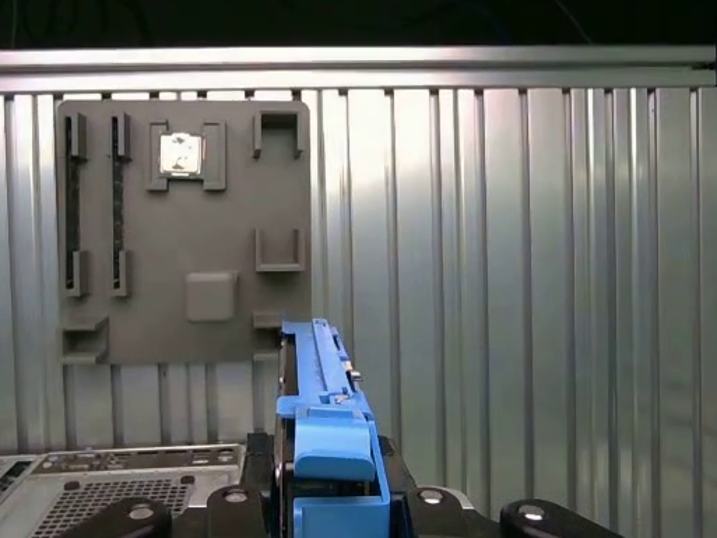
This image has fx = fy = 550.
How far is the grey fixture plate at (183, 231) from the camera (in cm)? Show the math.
Real size ≈ 21.9 cm
Opposite edges: (182, 101), (186, 364)
Size in pixels = √((186 - 182)² + (364 - 101)²) = 263 px
Depth = focal length × real size / size in pixels = 550 × 21.9 / 263 = 45.8 cm
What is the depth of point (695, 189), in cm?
49.8
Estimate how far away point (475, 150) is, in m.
0.48
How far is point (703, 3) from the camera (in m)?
1.35
